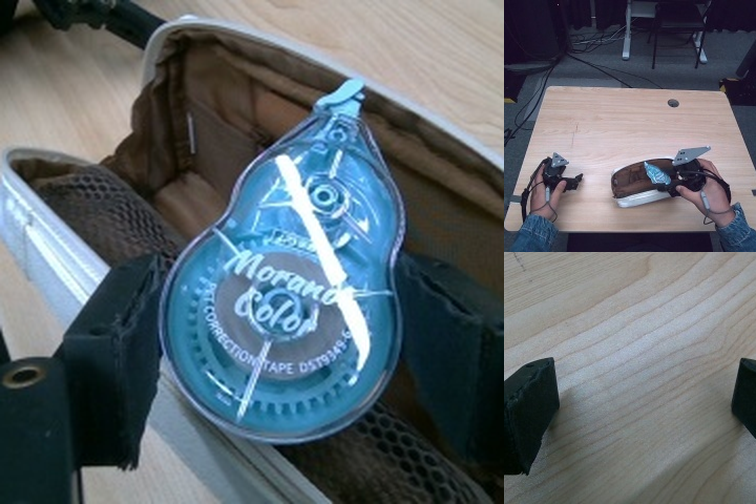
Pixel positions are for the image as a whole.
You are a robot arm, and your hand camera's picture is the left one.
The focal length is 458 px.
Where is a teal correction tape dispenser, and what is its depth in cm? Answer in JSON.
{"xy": [288, 305], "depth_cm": 7.9}
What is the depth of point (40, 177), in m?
0.190
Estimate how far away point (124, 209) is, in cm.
18.4
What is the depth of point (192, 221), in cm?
24.1
